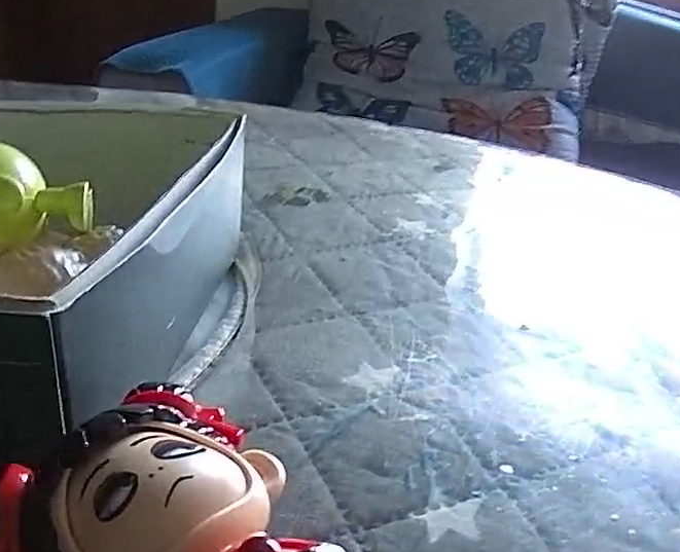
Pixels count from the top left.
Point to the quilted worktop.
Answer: (575, 464)
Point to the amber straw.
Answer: Not in the image
